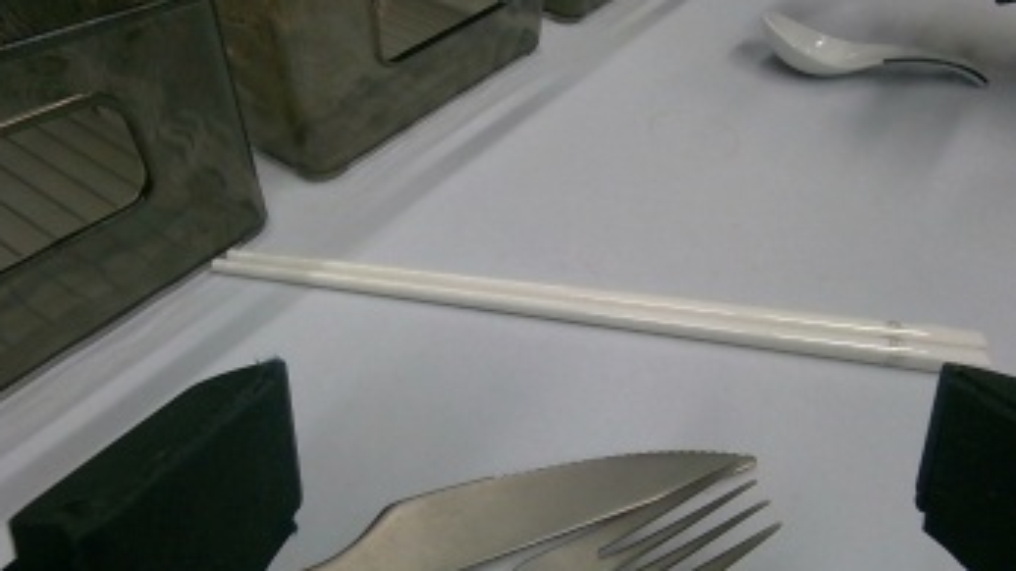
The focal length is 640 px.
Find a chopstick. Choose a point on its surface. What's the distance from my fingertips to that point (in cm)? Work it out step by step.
Where the fingertips would meet: at (605, 384), depth ≈ 11.4 cm
Chopstick: at (899, 345), depth ≈ 21.2 cm
Forward = object depth - fingertip depth = 21.2 - 11.4 = 9.8 cm
Right of the fingertips ≈ 10.6 cm
Down from the fingertips ≈ -0.6 cm
Total distance = sqrt(forward^2 + right^2 + down^2) = sqrt(9.8^2 + 10.6^2 + (-0.6)^2) = 14.4 cm
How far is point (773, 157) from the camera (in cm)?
27.7
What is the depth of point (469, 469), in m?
0.167
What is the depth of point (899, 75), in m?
0.343
